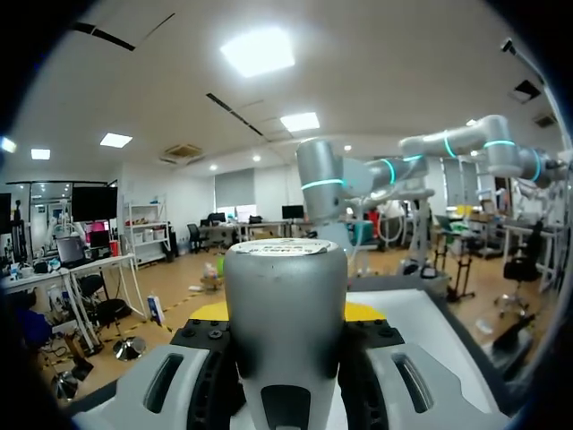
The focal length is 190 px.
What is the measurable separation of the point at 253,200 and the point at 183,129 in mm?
3054

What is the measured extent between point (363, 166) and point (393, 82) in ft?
7.766

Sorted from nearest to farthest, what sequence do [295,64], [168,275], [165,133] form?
[295,64] → [165,133] → [168,275]

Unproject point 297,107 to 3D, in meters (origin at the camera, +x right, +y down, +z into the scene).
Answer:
(0.099, -1.774, 2.549)

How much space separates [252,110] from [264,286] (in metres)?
3.088

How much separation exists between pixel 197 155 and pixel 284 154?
7.208ft

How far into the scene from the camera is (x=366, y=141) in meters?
3.787

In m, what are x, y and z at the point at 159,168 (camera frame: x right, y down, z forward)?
(-3.531, -1.426, 4.066)

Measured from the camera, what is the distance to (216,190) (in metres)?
5.594

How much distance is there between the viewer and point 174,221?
14.878ft

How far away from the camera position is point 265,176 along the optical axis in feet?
17.608

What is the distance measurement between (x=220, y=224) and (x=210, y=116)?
3.418 meters

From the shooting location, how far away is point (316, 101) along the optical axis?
2392mm

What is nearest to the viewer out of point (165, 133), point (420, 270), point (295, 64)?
point (295, 64)

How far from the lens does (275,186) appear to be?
534.2 centimetres

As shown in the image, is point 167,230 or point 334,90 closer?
point 334,90

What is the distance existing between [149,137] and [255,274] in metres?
3.933

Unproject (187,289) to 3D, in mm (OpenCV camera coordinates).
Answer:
(-1534, 1006, 2382)

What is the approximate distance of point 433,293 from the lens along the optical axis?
18.27 inches

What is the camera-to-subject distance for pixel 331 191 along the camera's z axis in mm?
407

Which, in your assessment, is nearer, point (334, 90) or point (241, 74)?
point (241, 74)

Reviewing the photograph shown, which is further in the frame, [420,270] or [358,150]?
[358,150]

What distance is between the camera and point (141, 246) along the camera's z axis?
11.348ft
